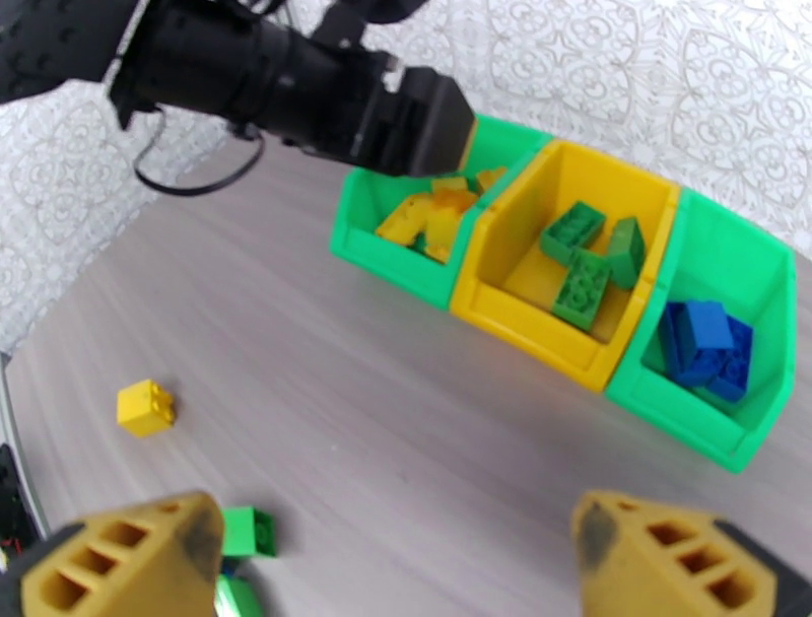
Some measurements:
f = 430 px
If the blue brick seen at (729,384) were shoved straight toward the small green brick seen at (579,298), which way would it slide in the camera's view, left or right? left
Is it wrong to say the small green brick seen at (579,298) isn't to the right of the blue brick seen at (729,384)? no
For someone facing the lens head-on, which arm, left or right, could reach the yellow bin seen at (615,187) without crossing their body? left
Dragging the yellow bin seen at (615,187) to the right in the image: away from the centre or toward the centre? away from the centre
